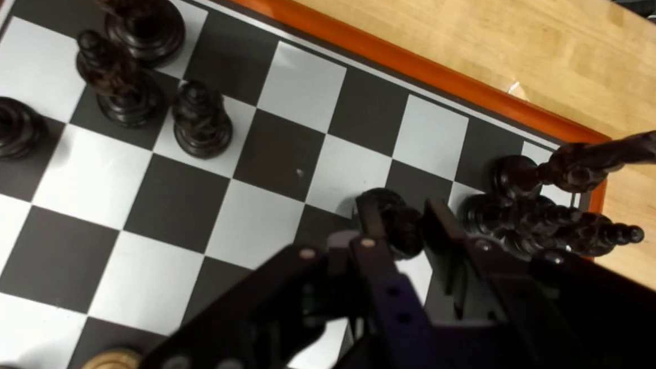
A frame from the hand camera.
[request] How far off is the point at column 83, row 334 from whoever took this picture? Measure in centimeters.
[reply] 18.6 cm
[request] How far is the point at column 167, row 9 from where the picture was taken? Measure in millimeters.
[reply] 196 mm
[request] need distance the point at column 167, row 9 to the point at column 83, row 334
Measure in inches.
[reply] 6.1 in
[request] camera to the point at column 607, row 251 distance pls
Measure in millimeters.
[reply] 195 mm
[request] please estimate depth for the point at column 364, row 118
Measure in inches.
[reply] 9.0 in
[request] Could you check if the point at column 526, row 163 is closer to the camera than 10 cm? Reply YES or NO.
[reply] NO
